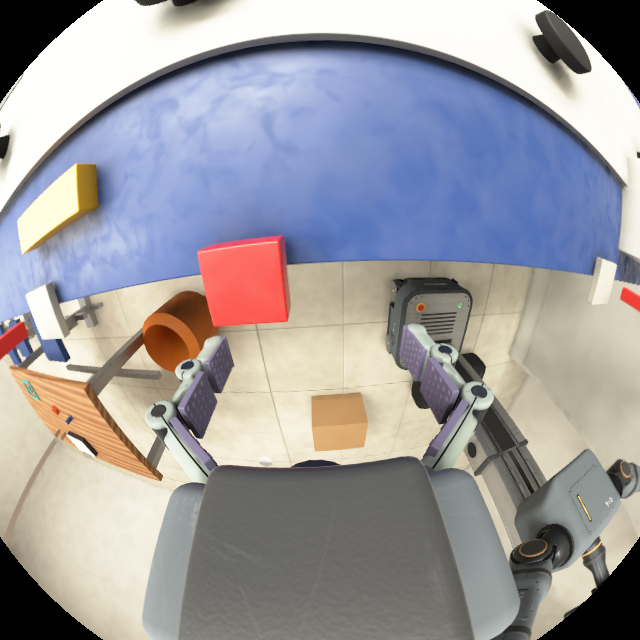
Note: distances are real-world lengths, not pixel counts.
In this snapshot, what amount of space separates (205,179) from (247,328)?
48.12 inches

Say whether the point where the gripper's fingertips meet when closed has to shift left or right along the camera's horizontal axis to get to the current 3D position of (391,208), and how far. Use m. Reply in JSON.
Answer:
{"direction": "right", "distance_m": 0.059}

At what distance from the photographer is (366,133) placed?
0.442ft

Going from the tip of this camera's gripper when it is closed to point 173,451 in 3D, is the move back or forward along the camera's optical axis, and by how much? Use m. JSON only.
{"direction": "back", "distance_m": 0.072}

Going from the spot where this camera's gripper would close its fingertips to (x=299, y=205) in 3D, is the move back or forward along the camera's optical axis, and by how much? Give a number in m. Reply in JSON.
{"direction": "forward", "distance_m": 0.021}

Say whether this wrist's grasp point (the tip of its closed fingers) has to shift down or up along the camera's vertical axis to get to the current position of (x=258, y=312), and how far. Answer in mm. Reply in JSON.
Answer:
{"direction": "up", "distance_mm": 21}

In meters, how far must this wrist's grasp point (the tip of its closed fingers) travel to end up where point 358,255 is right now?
0.09

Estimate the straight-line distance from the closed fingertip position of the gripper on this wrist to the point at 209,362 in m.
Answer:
0.06

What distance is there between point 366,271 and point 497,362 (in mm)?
1448

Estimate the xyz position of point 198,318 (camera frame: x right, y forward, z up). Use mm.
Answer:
(-608, 1058, 7)

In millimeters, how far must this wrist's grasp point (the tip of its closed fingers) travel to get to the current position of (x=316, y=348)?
1260

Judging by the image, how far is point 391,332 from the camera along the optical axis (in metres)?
1.21

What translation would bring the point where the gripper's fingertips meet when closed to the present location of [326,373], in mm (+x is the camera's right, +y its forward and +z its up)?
(45, 1342, -331)

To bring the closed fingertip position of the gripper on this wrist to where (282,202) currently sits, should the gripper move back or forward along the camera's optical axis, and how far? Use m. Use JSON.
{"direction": "forward", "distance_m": 0.019}

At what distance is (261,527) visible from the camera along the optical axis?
0.02 metres

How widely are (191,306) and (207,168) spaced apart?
3.562 ft

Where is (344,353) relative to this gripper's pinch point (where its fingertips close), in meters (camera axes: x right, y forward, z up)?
(0.153, 1.275, -0.190)

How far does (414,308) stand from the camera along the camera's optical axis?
3.339 ft

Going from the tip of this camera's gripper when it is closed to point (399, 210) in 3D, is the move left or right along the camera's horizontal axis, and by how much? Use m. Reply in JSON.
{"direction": "right", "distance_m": 0.066}

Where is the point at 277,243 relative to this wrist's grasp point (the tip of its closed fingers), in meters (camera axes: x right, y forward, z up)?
(-0.025, 0.004, 0.065)
